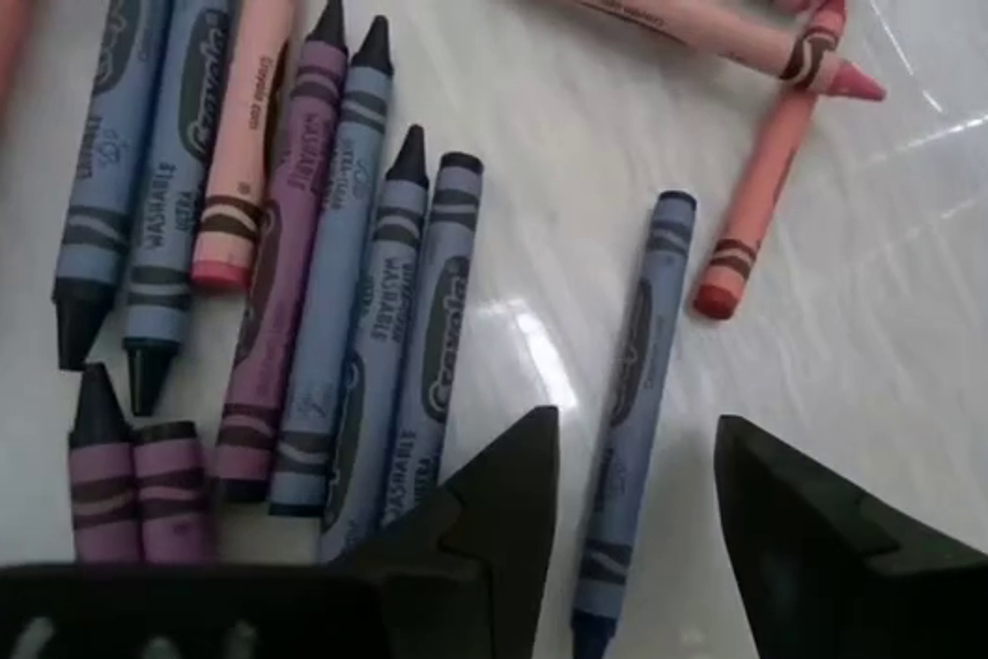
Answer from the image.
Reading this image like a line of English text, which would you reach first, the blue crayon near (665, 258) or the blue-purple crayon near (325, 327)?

the blue-purple crayon

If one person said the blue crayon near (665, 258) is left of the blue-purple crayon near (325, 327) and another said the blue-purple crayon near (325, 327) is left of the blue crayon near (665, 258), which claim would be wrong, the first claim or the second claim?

the first claim

